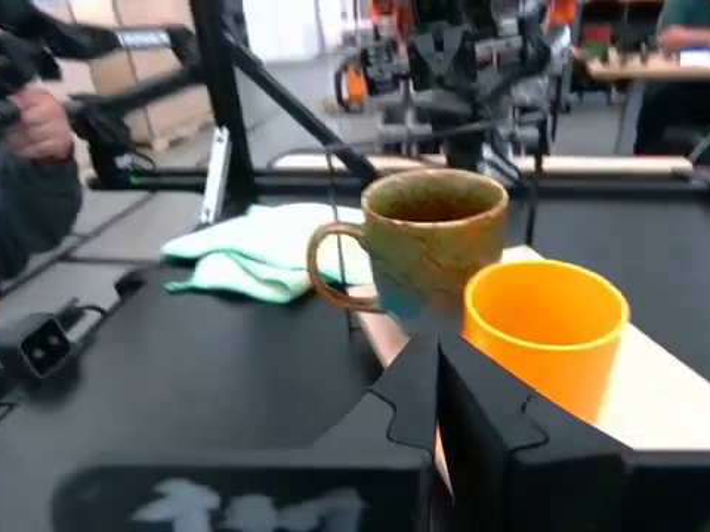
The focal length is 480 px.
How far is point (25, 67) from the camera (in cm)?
49.8
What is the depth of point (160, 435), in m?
0.367
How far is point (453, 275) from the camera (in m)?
0.317
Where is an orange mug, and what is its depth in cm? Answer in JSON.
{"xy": [548, 333], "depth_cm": 30.6}
